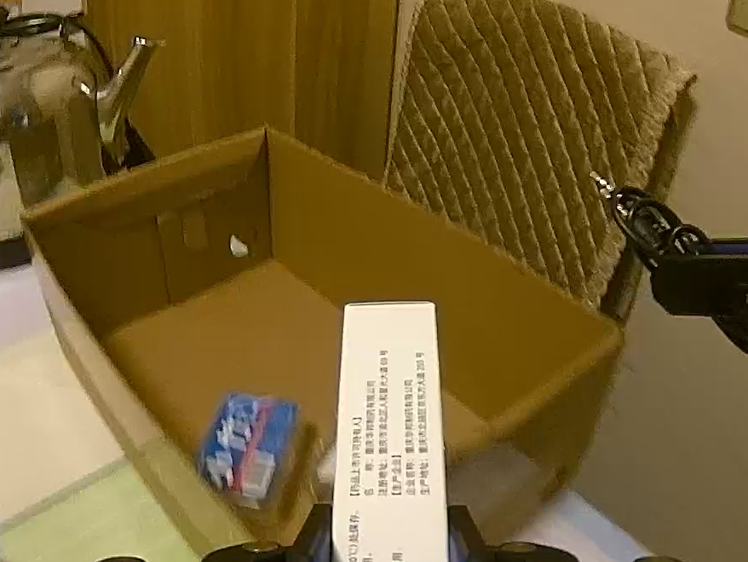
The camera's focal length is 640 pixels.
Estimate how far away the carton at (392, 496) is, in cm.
14.6
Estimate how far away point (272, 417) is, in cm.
38.3
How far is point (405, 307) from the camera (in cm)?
17.7
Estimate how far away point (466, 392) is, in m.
0.436
